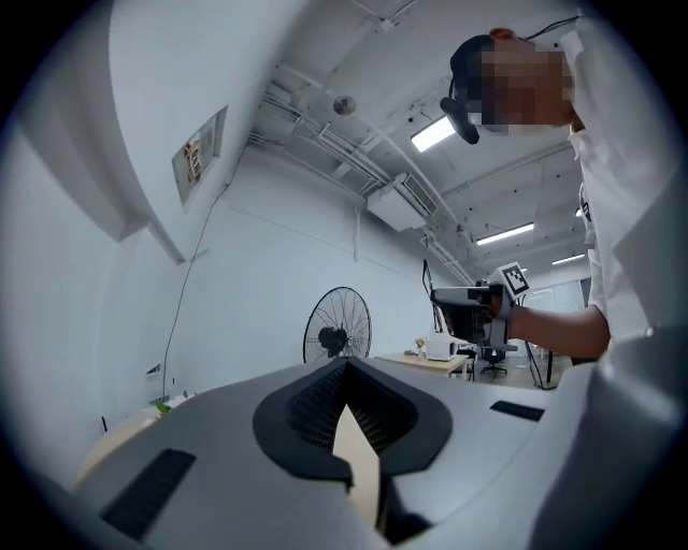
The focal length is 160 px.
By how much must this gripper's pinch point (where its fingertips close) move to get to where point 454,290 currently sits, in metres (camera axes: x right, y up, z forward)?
(0.193, 0.026, 0.146)

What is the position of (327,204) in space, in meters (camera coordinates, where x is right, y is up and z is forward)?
(-0.212, 1.017, 2.198)

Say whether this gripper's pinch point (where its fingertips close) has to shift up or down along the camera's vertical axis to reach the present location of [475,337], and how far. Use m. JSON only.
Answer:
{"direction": "down", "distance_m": 0.066}

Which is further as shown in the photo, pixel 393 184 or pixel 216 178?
pixel 393 184

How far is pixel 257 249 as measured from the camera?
152.2 centimetres

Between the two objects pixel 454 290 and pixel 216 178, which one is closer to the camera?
pixel 454 290

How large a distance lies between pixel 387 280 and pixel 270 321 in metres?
1.93

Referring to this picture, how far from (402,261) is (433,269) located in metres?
1.61

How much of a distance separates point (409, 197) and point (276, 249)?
78.29 inches

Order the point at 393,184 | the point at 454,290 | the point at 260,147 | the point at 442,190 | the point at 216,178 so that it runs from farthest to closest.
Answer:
the point at 442,190 > the point at 393,184 > the point at 260,147 > the point at 216,178 > the point at 454,290

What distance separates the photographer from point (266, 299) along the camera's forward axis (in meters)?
1.49

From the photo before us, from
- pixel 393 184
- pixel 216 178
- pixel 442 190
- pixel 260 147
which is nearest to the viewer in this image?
pixel 216 178

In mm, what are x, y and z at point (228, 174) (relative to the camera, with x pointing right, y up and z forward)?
(-1217, 1085, 1355)

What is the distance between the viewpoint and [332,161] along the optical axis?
2149 mm

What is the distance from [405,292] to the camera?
2.95 m

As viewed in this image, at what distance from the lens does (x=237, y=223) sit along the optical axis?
1.43 meters

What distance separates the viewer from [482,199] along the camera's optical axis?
237.1 cm

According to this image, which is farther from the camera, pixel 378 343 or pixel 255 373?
pixel 378 343

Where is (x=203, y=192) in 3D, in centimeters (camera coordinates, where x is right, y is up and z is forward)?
(-107.2, 64.3, 94.4)

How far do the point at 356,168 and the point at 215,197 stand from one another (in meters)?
1.78

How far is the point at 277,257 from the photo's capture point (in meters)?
1.64

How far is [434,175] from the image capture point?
2198 millimetres

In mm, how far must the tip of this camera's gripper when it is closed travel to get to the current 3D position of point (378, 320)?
2400

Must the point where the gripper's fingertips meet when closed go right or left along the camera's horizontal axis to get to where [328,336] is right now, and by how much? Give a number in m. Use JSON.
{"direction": "left", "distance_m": 0.110}

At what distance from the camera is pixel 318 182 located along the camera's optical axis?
2163 millimetres

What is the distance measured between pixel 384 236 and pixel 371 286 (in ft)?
3.43

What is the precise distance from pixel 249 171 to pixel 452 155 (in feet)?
9.08
